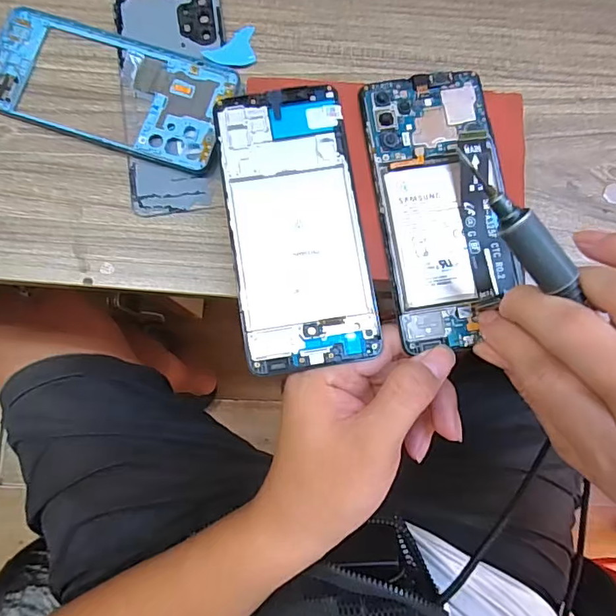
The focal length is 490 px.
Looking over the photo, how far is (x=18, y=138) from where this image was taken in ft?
1.02

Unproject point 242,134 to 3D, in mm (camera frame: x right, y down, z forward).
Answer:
(-36, -96, 270)

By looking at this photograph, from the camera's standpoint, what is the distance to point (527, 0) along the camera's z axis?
33.4 cm

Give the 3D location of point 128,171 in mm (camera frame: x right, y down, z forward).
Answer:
(-114, -87, 309)

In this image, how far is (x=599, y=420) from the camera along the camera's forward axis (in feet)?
0.65

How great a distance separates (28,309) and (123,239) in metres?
0.22

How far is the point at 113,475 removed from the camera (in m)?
0.43

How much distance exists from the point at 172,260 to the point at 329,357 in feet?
0.40

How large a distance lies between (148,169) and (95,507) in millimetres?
295

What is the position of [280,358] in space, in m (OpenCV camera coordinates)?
(-0.014, 0.027, 0.255)

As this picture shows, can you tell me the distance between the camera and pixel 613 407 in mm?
193

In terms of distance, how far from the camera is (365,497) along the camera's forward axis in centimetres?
24.0

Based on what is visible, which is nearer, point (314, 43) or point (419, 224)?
point (419, 224)

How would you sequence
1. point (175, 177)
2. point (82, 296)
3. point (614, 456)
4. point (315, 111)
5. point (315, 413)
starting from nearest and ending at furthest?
point (614, 456) < point (315, 413) < point (315, 111) < point (175, 177) < point (82, 296)

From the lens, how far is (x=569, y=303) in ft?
0.64

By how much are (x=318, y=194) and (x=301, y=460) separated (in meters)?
0.14

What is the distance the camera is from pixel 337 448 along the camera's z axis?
241mm

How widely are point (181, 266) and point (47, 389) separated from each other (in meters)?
0.25

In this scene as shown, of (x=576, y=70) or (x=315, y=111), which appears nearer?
(x=315, y=111)

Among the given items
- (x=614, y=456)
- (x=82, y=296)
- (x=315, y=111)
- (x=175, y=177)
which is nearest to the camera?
(x=614, y=456)

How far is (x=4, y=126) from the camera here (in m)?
0.31

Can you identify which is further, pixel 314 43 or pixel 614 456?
pixel 314 43

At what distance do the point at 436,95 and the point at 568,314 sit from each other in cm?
14.9
